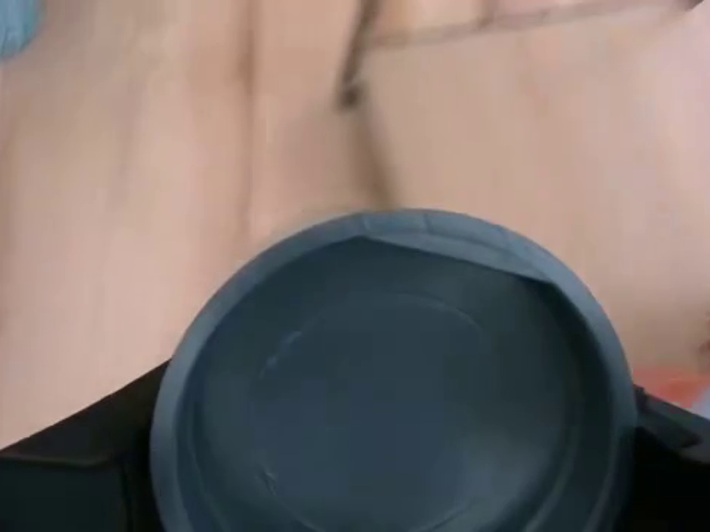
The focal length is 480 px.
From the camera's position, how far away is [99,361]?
0.776ft

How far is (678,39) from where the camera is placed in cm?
26.5

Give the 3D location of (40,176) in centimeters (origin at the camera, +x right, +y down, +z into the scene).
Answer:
(-16.8, -4.8, 24.5)

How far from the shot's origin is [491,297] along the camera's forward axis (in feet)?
0.249

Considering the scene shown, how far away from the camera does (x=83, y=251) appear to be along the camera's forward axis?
24.3 cm

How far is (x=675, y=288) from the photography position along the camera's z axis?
244 mm

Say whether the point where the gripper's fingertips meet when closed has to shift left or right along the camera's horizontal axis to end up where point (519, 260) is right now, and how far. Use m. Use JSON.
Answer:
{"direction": "right", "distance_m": 0.020}

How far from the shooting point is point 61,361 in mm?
234

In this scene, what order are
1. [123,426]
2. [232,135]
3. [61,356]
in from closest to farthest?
[123,426], [61,356], [232,135]

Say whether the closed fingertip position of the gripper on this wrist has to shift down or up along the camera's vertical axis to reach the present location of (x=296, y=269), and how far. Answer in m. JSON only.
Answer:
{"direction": "up", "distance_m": 0.019}

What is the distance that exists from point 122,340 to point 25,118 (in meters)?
0.133

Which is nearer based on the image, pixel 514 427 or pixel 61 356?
pixel 514 427

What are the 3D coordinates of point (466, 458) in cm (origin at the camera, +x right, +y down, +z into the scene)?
(1.8, 3.1, 7.8)

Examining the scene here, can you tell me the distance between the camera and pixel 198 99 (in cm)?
26.5

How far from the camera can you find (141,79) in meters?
0.262

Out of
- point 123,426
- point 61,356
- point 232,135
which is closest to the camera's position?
point 123,426

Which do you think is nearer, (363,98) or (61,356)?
(61,356)

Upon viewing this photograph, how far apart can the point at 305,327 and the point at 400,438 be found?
0.078ft

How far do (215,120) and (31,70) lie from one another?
105 millimetres

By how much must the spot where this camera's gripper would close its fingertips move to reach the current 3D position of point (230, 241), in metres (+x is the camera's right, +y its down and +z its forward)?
(-0.071, -0.032, 0.147)

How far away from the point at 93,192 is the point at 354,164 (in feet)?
0.469

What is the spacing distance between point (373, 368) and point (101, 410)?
4.1 centimetres

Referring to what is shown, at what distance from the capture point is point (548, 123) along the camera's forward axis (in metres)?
0.245

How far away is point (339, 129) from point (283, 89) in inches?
1.56

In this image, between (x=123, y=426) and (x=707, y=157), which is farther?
(x=707, y=157)

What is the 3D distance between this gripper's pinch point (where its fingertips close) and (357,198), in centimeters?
17.1

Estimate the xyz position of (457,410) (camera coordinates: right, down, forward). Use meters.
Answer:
(0.016, 0.023, 0.077)
